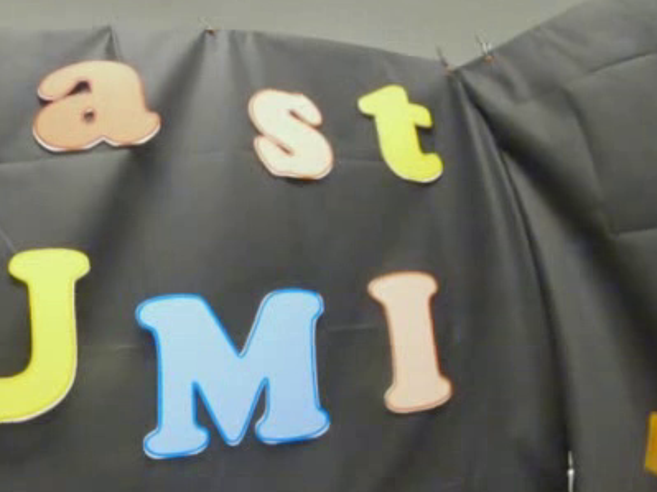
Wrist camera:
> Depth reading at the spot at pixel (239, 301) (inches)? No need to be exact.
40
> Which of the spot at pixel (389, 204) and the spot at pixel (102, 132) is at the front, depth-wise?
spot at pixel (102, 132)
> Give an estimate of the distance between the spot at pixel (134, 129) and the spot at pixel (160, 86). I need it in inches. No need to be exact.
7
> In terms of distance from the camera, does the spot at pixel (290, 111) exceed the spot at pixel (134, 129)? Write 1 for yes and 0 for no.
1
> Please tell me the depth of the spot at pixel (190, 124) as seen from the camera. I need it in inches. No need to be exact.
45
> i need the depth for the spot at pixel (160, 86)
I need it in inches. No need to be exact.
46
